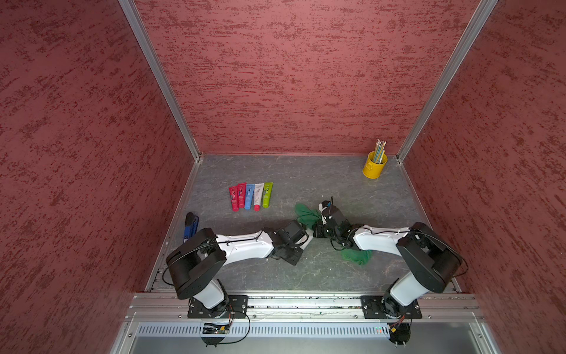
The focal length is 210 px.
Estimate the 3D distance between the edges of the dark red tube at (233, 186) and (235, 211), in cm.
14.4
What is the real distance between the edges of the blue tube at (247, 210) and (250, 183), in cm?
14.7
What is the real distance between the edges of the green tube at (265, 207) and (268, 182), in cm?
14.4
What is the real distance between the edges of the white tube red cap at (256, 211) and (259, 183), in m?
0.158
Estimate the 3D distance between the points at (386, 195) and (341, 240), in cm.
49.8
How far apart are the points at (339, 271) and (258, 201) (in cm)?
46.3
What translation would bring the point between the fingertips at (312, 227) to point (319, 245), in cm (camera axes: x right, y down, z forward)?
2.4, 6.9, -3.4
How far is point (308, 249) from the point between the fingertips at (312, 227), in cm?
9.8
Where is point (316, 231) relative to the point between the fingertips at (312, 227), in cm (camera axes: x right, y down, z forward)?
0.3, -1.0, -10.9
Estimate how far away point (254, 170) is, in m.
1.171
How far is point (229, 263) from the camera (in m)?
0.514
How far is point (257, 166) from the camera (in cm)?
118.7
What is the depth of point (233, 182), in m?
1.112
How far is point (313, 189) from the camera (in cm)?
108.6
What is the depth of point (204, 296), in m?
0.561
